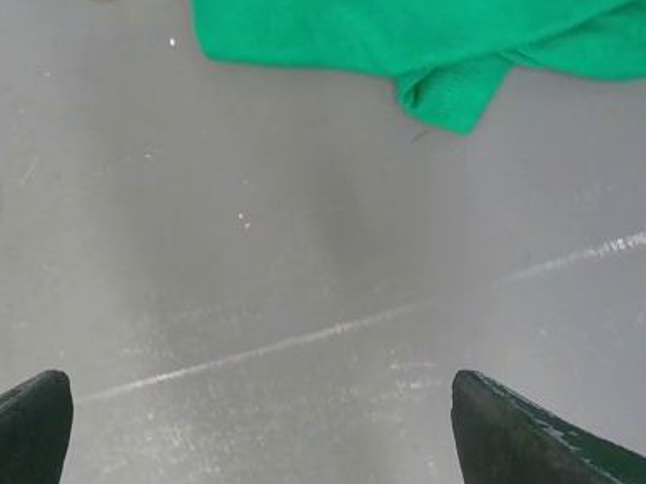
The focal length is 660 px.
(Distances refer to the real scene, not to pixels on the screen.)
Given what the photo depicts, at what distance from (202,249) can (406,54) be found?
123mm

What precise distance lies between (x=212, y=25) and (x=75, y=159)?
9.5cm

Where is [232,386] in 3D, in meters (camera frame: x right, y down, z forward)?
(-0.042, 0.068, 0.302)

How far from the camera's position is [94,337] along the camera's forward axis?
0.318 metres

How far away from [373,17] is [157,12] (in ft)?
0.338

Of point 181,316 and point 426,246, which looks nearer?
point 426,246

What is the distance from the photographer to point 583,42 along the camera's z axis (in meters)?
0.246

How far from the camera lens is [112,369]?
31.7 cm

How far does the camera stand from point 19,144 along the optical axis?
12.63 inches

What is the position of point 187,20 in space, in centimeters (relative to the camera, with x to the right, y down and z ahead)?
(-6.0, -9.8, 29.5)

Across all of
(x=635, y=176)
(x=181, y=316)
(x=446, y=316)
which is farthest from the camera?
(x=181, y=316)

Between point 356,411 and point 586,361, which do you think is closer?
point 586,361

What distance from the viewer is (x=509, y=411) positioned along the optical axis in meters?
0.114

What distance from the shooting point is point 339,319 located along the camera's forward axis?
0.943 ft

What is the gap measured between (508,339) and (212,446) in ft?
0.478

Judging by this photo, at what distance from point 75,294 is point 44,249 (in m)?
0.028

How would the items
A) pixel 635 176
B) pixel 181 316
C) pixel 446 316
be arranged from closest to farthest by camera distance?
pixel 635 176
pixel 446 316
pixel 181 316

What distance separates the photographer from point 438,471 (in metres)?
0.281

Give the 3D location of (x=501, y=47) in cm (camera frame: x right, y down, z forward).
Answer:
(6.4, -7.0, 24.8)

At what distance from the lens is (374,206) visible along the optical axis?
281 mm

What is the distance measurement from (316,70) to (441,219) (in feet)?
0.268

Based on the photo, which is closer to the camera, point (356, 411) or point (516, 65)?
point (516, 65)

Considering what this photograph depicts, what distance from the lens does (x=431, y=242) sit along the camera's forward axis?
276 mm
